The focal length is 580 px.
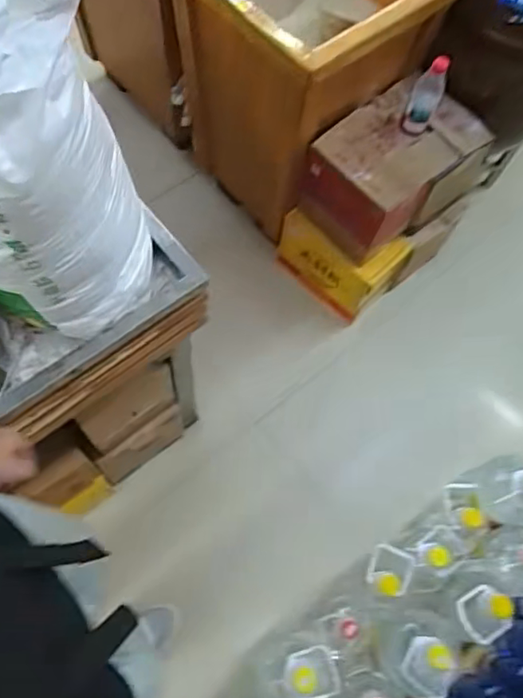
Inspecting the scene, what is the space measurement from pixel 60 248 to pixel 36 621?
1.317 ft

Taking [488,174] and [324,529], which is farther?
[488,174]

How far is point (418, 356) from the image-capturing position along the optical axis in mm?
2029

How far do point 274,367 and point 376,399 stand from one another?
321mm

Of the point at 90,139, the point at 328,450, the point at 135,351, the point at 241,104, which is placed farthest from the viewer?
the point at 328,450

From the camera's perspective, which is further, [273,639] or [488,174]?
[488,174]

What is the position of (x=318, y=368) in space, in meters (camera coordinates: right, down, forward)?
(0.170, 0.059, 1.744)

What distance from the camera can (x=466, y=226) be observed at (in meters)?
2.130

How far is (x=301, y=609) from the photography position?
1390 millimetres

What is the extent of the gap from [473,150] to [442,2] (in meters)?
0.354

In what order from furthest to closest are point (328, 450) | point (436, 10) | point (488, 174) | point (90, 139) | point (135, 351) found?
point (488, 174), point (328, 450), point (436, 10), point (135, 351), point (90, 139)

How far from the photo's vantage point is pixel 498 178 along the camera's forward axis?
207.9cm

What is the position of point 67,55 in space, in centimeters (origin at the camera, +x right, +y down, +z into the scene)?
(-19.3, -29.2, 55.7)

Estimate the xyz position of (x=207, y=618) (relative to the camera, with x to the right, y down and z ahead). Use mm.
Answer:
(-128, 634, 1393)

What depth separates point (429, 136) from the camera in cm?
143.0

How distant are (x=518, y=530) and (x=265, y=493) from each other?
0.628 m

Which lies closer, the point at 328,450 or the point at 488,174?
the point at 328,450

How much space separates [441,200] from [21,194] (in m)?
1.326

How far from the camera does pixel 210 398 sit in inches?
66.50

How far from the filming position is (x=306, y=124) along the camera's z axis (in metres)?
1.359

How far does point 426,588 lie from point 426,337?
0.925 metres

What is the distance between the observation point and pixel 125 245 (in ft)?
2.664

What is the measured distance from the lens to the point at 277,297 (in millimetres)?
1824
